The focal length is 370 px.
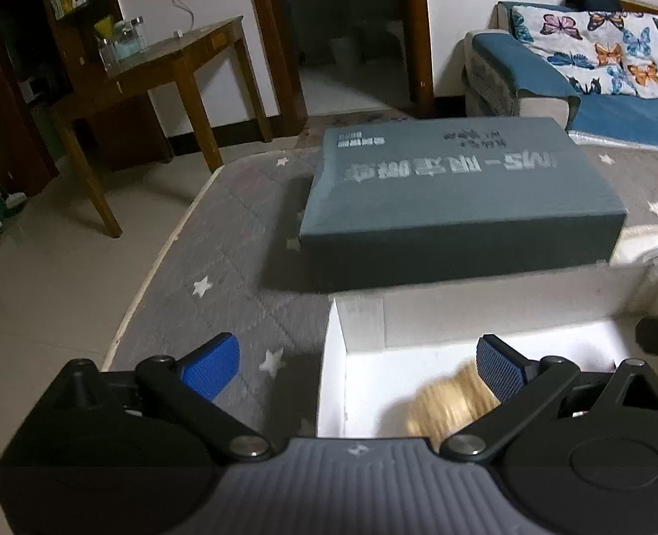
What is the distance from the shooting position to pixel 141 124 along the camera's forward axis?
6.591 ft

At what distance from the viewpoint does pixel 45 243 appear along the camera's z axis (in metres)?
1.851

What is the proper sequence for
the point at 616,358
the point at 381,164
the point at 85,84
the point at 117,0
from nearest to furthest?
the point at 616,358 → the point at 381,164 → the point at 85,84 → the point at 117,0

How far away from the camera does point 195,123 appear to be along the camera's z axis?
4.000 ft

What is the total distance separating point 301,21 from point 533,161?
357.3cm

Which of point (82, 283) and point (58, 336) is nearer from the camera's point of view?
point (58, 336)

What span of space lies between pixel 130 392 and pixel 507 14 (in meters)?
1.843

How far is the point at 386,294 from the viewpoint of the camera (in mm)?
220

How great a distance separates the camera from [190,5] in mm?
1459

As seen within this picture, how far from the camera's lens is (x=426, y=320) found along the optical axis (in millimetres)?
237

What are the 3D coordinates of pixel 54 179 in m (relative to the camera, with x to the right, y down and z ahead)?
(-2.491, -0.737, 2.599)

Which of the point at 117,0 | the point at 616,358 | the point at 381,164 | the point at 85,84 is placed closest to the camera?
the point at 616,358

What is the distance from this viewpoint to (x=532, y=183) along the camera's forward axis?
26.3 centimetres

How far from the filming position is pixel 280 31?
162.4cm

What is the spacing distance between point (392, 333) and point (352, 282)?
0.062 metres

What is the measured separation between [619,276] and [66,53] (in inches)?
107.96

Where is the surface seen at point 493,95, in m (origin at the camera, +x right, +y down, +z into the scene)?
(0.593, -0.626, 1.157)

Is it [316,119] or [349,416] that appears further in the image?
[316,119]

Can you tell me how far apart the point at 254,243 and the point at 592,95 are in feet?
5.153

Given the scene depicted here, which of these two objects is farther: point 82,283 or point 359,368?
point 82,283

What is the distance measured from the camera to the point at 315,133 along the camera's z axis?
1.985 metres

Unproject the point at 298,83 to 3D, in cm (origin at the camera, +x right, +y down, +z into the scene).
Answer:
(-19.3, -107.3, 199.0)
